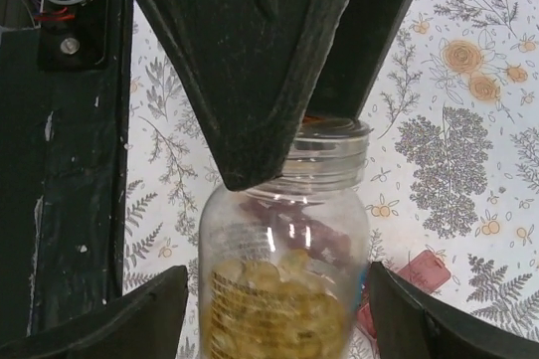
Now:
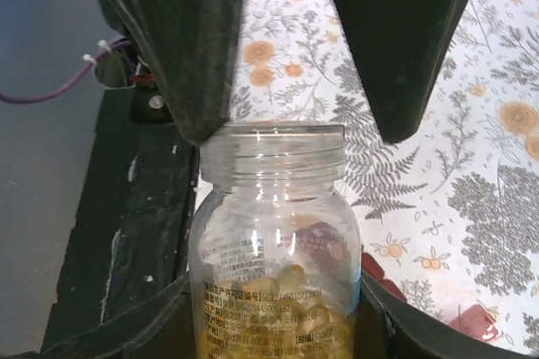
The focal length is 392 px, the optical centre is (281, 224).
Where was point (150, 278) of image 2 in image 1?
[84, 249]
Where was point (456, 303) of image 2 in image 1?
[406, 249]
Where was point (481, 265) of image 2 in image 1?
[429, 209]
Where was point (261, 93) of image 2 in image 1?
hidden
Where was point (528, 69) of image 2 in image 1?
[470, 4]
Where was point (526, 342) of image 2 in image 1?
[471, 281]
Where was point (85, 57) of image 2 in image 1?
out of view
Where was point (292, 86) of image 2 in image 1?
hidden
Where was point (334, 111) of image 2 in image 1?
hidden
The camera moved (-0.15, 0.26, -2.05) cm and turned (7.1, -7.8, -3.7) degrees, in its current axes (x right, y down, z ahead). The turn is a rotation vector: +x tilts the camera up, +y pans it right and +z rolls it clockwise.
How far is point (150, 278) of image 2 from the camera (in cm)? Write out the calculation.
Match in image 1: (84, 249)
Lens distortion: small
Without the rotation = (84, 249) rotated by (-7.1, 7.8, 3.7) degrees = (142, 285)
Shift in x = 142 - 150 = -8 px, too small to triangulate
Estimated depth ~ 37.8 cm
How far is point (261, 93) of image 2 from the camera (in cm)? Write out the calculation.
Match in image 1: hidden, so can't triangulate
Estimated depth ~ 45.2 cm
